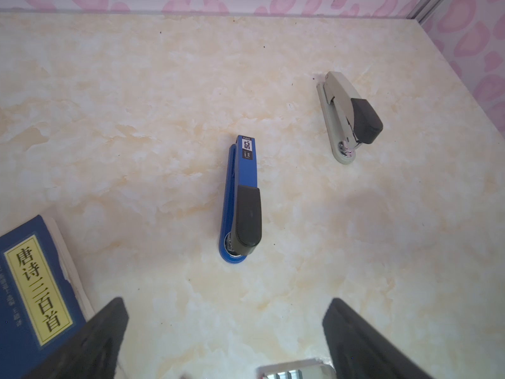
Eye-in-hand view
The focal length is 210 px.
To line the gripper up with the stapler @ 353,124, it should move 19.1 cm to the right and 2.8 cm up.
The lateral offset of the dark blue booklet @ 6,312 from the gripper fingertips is 19.8 cm to the left.
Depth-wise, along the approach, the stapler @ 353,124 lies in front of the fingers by 25.0 cm.
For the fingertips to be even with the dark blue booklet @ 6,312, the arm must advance 6.7 cm.
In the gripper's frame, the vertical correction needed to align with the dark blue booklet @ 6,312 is 9.3 cm down.
